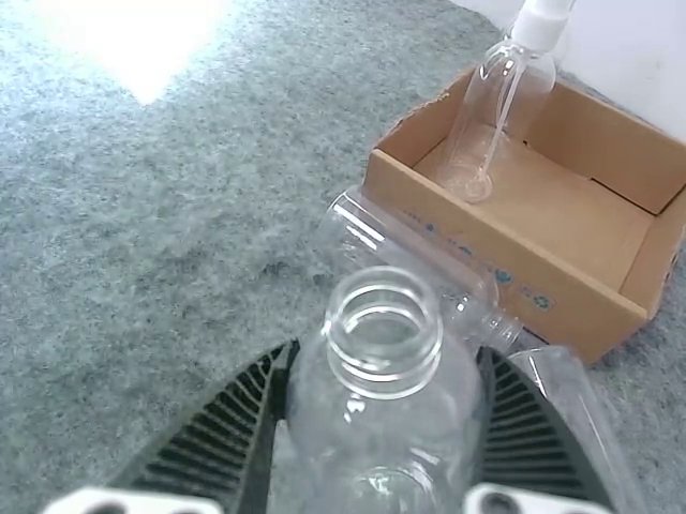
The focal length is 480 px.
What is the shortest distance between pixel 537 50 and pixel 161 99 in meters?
0.250

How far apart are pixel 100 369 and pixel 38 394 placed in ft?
0.086

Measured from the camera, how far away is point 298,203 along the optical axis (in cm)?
30.3

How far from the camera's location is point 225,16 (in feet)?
1.393

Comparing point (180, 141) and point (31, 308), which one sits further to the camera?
point (180, 141)

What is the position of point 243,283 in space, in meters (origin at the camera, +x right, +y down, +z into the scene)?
(-0.060, 0.014, 0.263)

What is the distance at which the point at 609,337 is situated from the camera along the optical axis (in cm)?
23.7

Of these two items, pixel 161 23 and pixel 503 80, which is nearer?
pixel 503 80

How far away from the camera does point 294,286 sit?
267mm

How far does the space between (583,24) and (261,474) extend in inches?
18.95

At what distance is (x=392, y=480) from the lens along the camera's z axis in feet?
0.351

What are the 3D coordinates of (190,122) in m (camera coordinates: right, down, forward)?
(-0.112, -0.093, 0.333)

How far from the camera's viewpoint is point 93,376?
0.222 m

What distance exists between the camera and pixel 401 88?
400 millimetres

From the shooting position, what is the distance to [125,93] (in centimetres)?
34.1

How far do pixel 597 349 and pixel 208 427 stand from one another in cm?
21.5

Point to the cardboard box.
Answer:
[536,241]

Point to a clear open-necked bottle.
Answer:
(378, 321)
